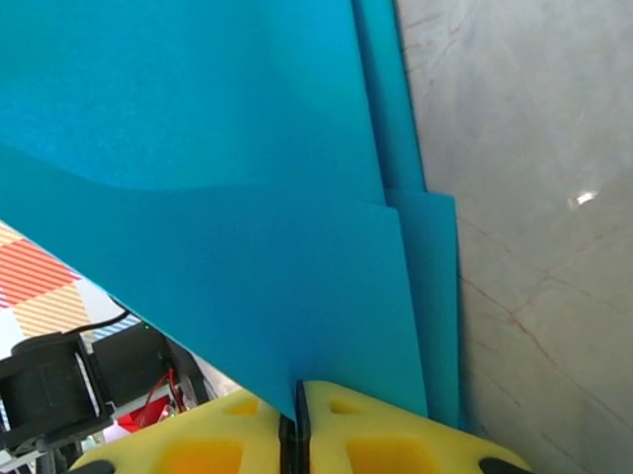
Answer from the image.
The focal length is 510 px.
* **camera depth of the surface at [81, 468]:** 2.4 inches
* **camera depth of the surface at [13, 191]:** 2.4 inches
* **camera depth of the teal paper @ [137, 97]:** 2.7 inches
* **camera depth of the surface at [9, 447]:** 14.2 inches
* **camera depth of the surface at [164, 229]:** 2.7 inches
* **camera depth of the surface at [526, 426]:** 2.8 inches
